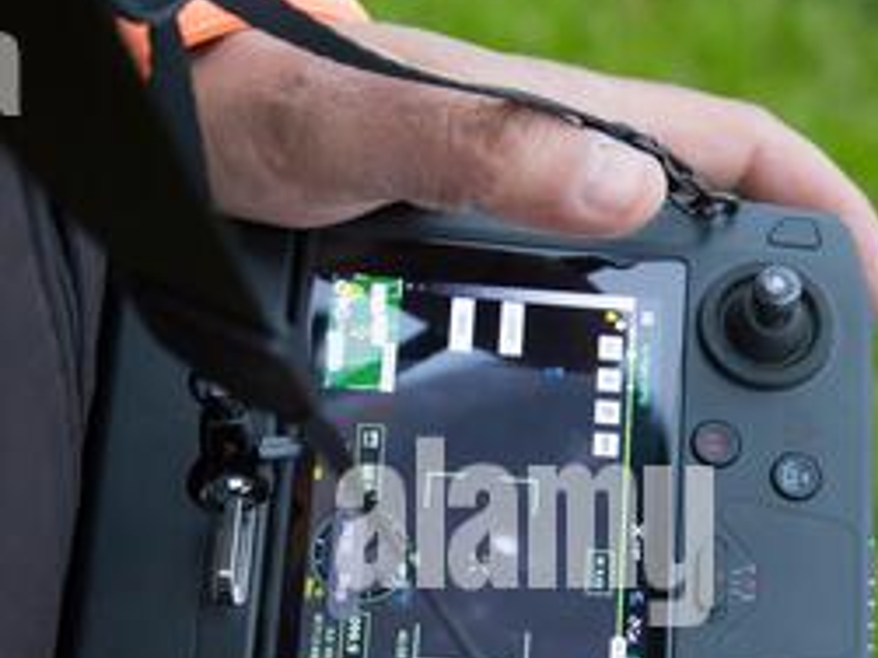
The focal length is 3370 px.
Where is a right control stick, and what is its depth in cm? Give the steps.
Pixel: (771, 316)
Endpoints: (767, 362), (774, 267)
Size in pixels = √((774 − 767)² + (362 − 267)²) = 95 px
True size ≈ 2.0 cm
Depth = focal length × true size ÷ size in pixels = 3370 × 2.0 ÷ 95 = 70.9 cm
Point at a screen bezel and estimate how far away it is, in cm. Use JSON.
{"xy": [662, 411], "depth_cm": 72.0}
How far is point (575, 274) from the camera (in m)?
0.724
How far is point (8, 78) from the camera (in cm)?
54.5
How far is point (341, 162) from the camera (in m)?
0.690
